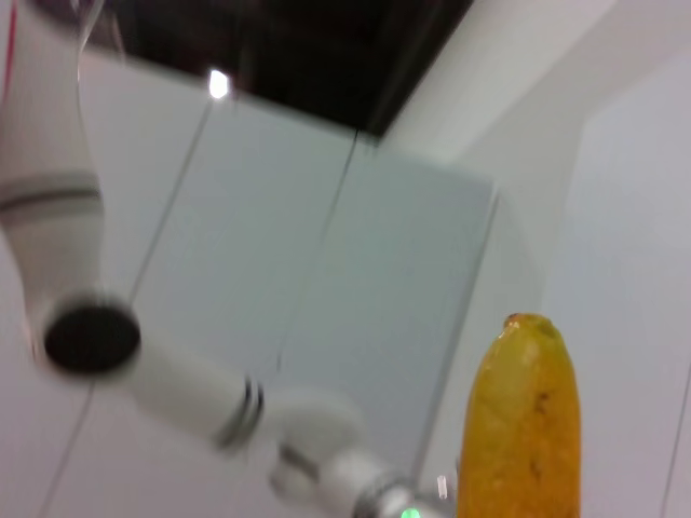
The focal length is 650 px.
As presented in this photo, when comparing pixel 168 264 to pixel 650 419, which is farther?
pixel 168 264

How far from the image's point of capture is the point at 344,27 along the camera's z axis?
476.3cm

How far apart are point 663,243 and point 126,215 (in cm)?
109.3

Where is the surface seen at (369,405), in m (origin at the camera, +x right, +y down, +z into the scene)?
(0.037, 0.317, 1.436)

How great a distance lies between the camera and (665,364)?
72.7cm

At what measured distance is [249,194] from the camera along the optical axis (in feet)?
4.97

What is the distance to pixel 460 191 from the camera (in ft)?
5.28

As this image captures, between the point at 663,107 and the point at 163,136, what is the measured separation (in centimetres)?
105.6

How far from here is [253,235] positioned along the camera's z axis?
149.2 cm

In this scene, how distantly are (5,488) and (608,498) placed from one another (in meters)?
1.09

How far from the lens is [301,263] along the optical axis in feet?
4.90

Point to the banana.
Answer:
(524, 432)

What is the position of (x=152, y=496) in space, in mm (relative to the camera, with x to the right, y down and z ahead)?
(-396, 467, 1305)

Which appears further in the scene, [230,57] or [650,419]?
[230,57]

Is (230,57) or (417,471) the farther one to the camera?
(230,57)

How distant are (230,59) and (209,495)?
13.087ft

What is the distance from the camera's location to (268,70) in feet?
15.74

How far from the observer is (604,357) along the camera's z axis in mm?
849
